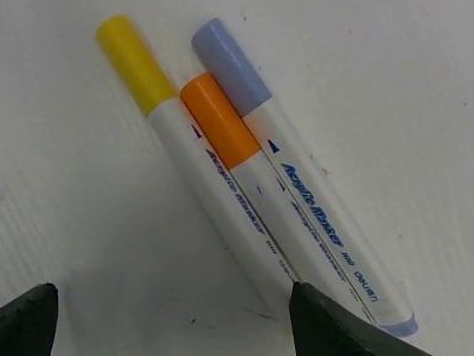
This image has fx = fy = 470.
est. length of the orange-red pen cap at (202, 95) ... 3.1 centimetres
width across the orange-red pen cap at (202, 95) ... 1.2 centimetres
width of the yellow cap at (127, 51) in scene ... 1.2 centimetres
